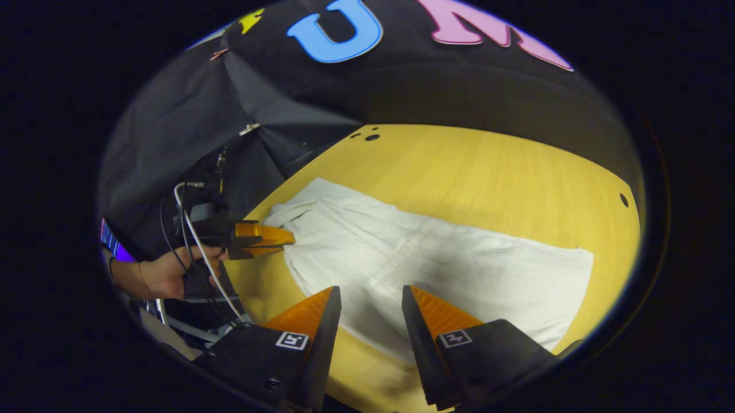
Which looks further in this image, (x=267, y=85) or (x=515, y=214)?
(x=267, y=85)

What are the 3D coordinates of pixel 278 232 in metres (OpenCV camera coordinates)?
(-0.154, 0.040, 0.285)

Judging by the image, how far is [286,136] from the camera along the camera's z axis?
0.71 meters

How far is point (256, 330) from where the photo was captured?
0.06 meters

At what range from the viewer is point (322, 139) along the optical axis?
72.5cm

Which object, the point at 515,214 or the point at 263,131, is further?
the point at 263,131

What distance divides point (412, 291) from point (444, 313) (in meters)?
0.04

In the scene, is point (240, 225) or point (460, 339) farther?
point (240, 225)

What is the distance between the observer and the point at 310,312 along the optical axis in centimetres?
10.1

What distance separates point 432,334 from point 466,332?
0.02m

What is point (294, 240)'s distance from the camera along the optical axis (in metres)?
0.31

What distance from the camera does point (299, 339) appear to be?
6.5 centimetres

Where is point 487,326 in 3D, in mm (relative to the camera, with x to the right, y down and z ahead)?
(63, 70, 63)

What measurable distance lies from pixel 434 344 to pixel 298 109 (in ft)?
2.67

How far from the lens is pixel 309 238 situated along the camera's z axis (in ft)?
0.99

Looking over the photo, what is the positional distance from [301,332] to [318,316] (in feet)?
0.07

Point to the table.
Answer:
[488,172]

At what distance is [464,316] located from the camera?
0.282ft
